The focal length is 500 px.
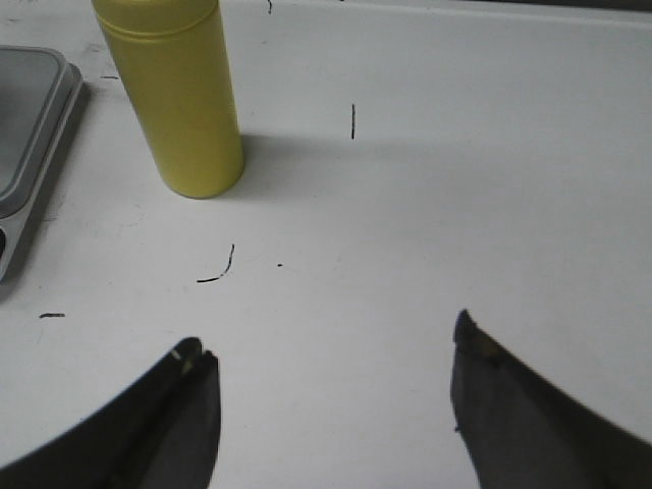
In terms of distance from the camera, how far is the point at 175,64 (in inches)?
10.32

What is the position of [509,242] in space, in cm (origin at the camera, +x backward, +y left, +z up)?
(-36.4, -13.5, -0.7)

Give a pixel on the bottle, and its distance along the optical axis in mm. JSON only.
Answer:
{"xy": [175, 86], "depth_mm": 274}

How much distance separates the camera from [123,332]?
320 millimetres

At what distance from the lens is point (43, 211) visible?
1.186 ft

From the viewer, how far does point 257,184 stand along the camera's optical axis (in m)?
0.38

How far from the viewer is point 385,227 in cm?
36.7

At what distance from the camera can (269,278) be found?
0.34 meters

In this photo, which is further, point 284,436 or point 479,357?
point 284,436

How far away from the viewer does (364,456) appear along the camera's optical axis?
0.945ft

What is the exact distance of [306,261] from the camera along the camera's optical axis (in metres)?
0.35

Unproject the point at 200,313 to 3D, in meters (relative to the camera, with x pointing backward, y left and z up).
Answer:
(-0.328, 0.080, -0.053)

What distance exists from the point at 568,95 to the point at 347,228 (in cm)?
24.2

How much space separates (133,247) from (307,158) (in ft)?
0.47

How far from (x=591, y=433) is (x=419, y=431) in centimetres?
24.2

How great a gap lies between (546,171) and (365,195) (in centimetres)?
14.7

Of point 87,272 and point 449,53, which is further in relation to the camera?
point 449,53
